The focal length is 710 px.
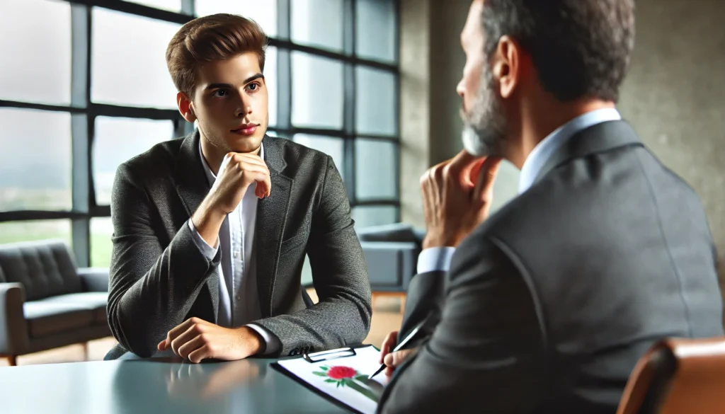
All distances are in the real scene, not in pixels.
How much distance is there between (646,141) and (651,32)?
1.34 metres

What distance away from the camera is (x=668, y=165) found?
8.33m

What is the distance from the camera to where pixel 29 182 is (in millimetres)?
5527

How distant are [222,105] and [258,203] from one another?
0.93 feet

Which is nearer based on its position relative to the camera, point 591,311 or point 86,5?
point 591,311

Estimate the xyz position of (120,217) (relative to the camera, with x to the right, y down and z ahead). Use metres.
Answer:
(-0.62, 0.03, 1.82)

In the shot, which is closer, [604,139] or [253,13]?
[604,139]

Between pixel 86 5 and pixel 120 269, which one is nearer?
pixel 120 269

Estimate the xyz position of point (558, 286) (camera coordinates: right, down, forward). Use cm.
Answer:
(21, 9, 76)

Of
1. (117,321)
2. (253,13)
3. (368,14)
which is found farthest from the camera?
(368,14)

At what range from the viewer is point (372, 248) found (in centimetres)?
696

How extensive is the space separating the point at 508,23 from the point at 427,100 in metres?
8.85

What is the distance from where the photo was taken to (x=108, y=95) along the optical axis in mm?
5949

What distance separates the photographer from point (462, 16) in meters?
9.72

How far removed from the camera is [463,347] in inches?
31.3

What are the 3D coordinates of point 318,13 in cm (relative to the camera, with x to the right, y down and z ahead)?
(-53, -232, 846)

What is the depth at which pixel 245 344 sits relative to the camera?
59.4 inches

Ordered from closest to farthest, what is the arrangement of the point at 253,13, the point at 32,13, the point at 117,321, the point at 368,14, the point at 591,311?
the point at 591,311
the point at 117,321
the point at 32,13
the point at 253,13
the point at 368,14

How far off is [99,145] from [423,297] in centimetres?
534

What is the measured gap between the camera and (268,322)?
1576 mm

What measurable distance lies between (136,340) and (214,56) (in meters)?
0.74

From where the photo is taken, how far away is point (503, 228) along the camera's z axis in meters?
0.78

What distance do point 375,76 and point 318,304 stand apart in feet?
26.2
